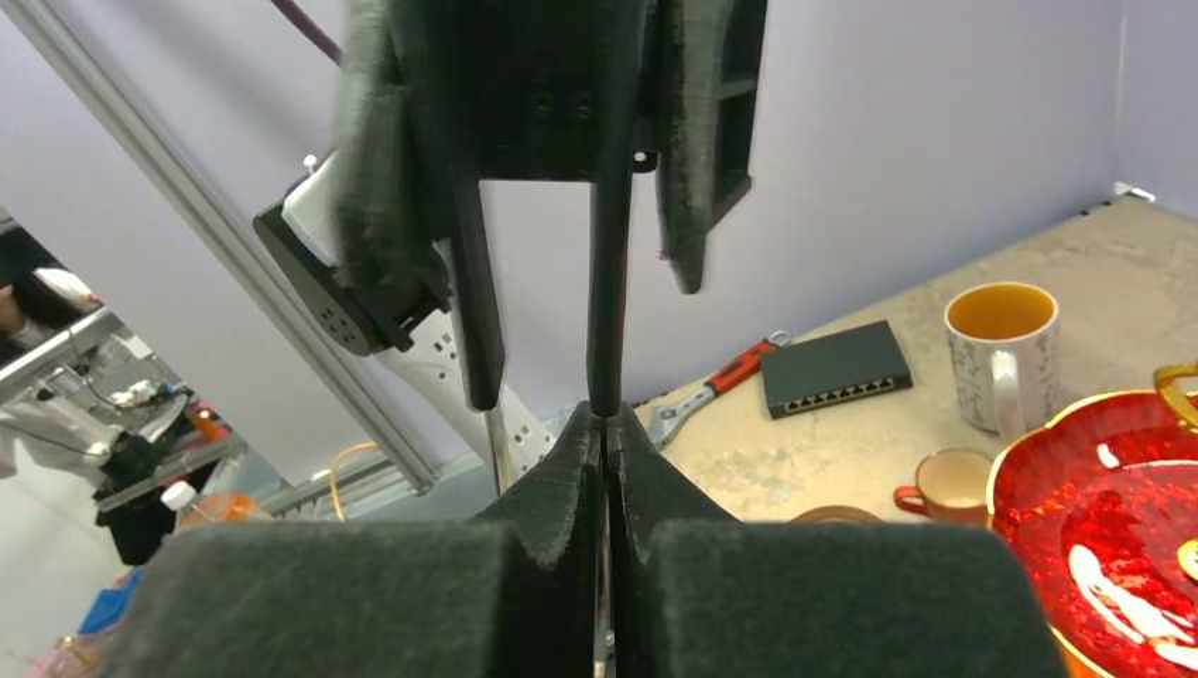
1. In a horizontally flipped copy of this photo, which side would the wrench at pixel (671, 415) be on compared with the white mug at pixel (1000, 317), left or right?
right
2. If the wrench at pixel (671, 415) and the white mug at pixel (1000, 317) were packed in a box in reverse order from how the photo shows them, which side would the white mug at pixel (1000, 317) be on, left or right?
left
